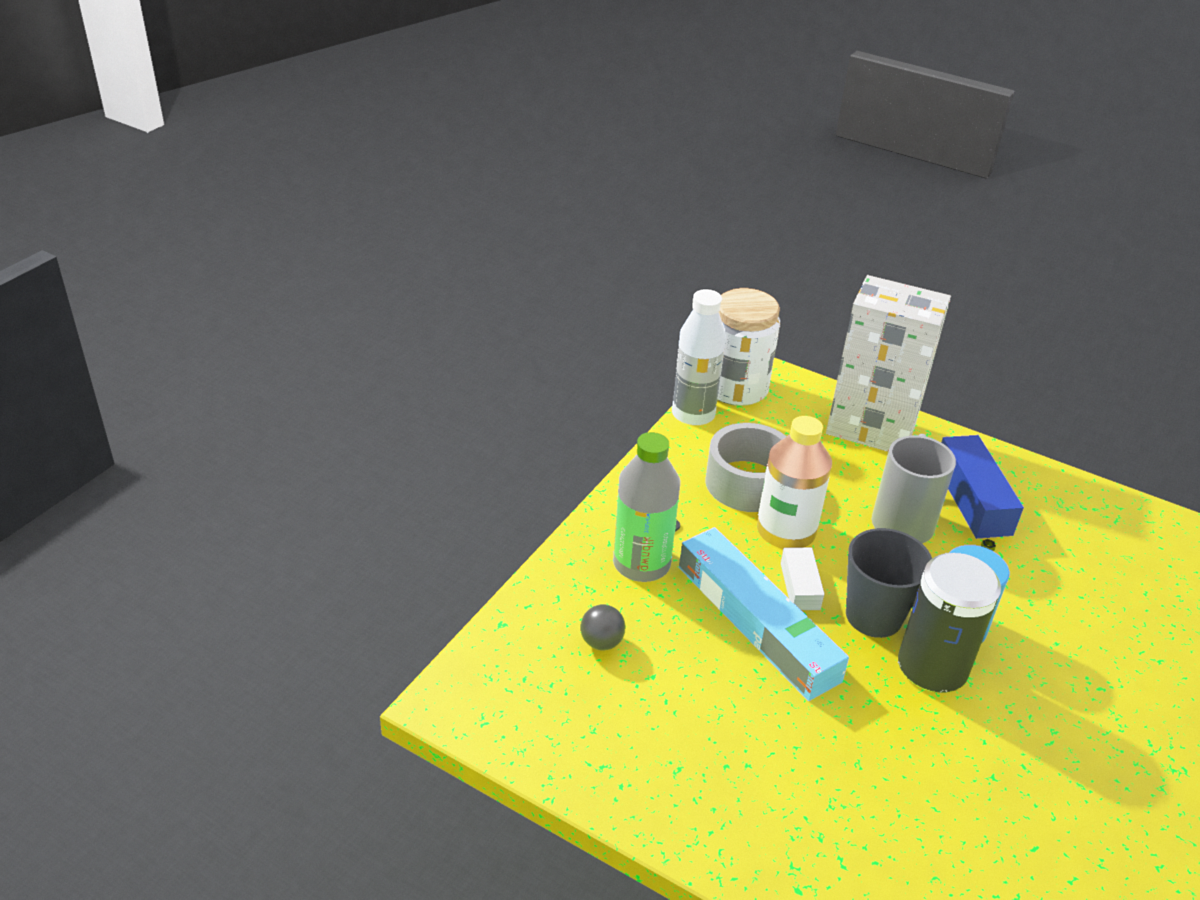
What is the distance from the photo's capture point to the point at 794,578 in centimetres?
117.0

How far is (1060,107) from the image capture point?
12.397 feet

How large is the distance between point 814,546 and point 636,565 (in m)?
0.198

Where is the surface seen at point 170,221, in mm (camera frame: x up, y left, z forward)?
(571, 1073, 2982)

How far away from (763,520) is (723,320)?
0.253 m

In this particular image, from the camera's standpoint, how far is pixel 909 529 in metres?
1.232

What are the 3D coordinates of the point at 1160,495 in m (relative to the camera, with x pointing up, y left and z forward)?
(-0.089, -1.101, 2.344)

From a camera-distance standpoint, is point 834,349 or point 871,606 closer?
point 871,606

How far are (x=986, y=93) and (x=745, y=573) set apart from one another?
8.273ft

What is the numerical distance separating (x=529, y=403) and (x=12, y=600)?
102.6 cm

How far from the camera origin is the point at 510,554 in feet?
7.011

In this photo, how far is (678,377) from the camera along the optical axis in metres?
1.360

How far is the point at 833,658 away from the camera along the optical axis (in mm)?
1074

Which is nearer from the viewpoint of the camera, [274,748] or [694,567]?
[694,567]

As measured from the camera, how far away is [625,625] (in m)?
1.108

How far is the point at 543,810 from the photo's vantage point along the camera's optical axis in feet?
3.237

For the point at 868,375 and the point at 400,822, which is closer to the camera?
the point at 868,375

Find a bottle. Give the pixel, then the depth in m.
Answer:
(699, 361), 1.327 m
